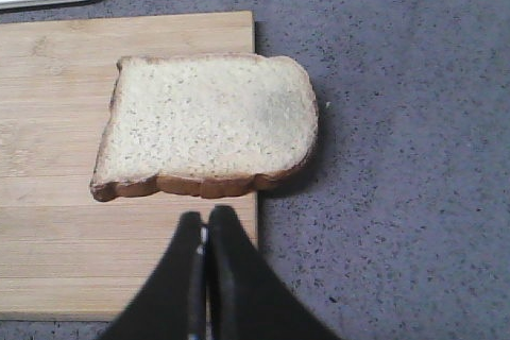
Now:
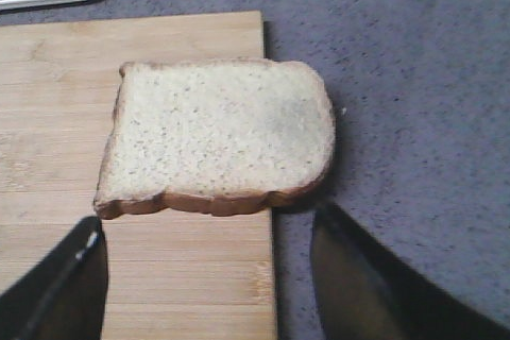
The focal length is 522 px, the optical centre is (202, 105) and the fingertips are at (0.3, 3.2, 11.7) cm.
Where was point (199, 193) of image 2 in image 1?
[190, 176]
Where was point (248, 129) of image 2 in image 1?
[237, 117]
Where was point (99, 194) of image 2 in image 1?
[96, 177]
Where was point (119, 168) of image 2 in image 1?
[115, 153]
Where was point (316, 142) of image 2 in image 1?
[300, 130]
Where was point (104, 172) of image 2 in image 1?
[101, 157]
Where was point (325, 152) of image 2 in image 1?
[308, 139]
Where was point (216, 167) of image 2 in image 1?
[206, 152]
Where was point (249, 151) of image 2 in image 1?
[237, 138]
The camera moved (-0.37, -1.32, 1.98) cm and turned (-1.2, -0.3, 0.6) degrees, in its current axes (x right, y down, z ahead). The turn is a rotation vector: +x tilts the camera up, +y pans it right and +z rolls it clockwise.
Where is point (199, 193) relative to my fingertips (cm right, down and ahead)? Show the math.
Match in image 1: (190, 176)
Lens distortion: small
Corrected for the turn = (190, 176) rotated by (1.2, 0.3, -0.6) degrees = (193, 165)
Shift in y = 165 - 193 = -28 px
Pixels from centre = 165 - 105 = 60 px
Depth = (focal length * move down - pixels from centre * move ahead) / shift = (522 * (-1.32) - 60 * 1.98) / (-28) = (-689.04 - 118.8) / (-28) = -807.84 / (-28) = 28.9 cm
Right of the camera = (x - centre x) * depth / focal length = (199 - 202) * 28.9 / 522 = -0.2 cm
Down from the camera = (y - centre y) * depth / focal length = (193 - 105) * 28.9 / 522 = 4.9 cm
From the fingertips = (right, down, depth) - fingertips = (-0.2, 4.9, 28.9) - (0.3, 3.2, 11.7) = (-0.5, 1.7, 17.2) cm
Between the fingers? no
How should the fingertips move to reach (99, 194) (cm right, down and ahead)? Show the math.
Match in image 1: (96, 177)
Lens distortion: small
Corrected for the turn = (96, 177) rotated by (1.2, 0.3, -0.6) degrees = (100, 167)
Shift in y = 167 - 194 = -27 px
Pixels from centre = 167 - 105 = 62 px
Depth = (focal length * move down - pixels from centre * move ahead) / shift = (522 * (-1.32) - 62 * 1.98) / (-27) = (-689.04 - 122.76) / (-27) = -811.8 / (-27) = 30.1 cm
Right of the camera = (x - centre x) * depth / focal length = (99 - 202) * 30.1 / 522 = -5.9 cm
Down from the camera = (y - centre y) * depth / focal length = (194 - 105) * 30.1 / 522 = 5.1 cm
From the fingertips = (right, down, depth) - fingertips = (-5.9, 5.1, 30.1) - (0.3, 3.2, 11.7) = (-6.2, 1.9, 18.4) cm
Between the fingers? no
